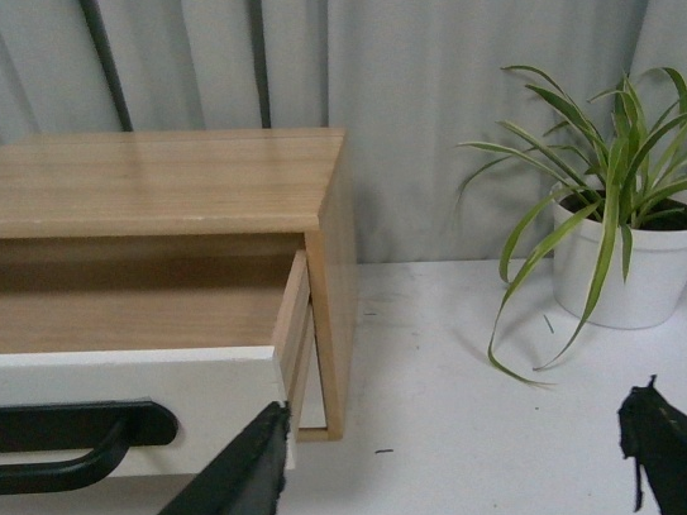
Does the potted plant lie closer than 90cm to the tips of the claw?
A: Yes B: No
A

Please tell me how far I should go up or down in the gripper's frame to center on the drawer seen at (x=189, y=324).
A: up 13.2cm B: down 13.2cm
B

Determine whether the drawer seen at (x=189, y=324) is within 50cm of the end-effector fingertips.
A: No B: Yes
B

